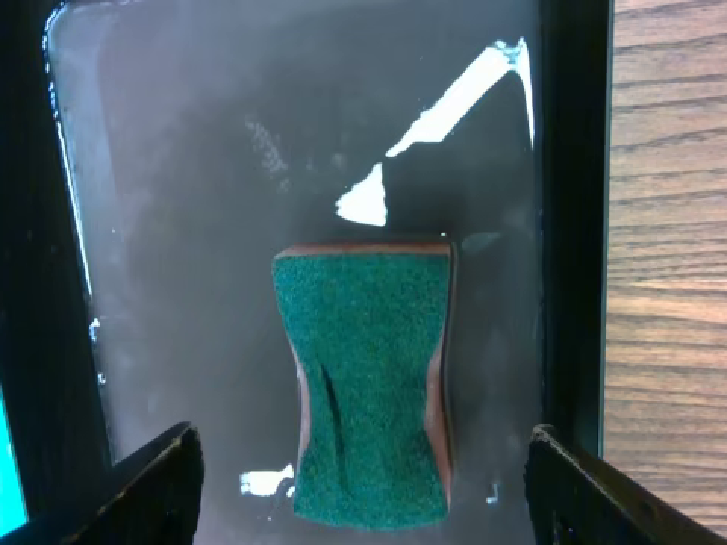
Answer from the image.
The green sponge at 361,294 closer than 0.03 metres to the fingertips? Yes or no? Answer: No
